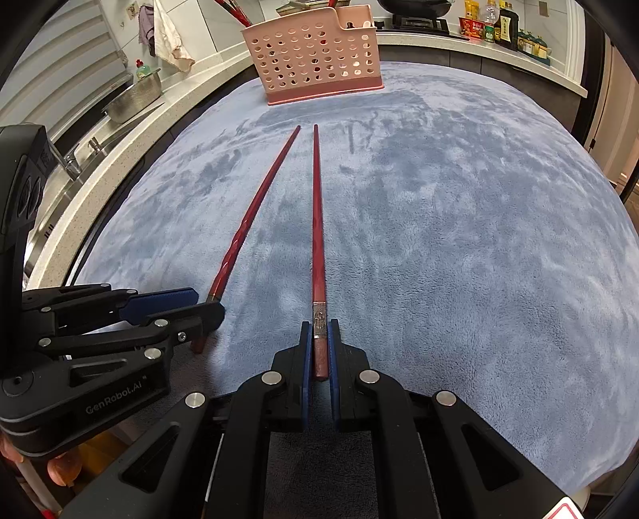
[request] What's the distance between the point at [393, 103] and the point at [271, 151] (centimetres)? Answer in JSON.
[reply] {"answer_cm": 16.3}
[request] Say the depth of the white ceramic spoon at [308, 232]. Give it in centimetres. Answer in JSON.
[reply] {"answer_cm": null}
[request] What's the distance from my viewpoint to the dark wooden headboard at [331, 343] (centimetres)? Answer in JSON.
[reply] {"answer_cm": null}
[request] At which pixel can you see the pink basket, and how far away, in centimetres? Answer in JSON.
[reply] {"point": [319, 55], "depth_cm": 25.1}
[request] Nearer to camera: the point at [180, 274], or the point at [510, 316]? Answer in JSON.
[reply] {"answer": "point at [510, 316]"}
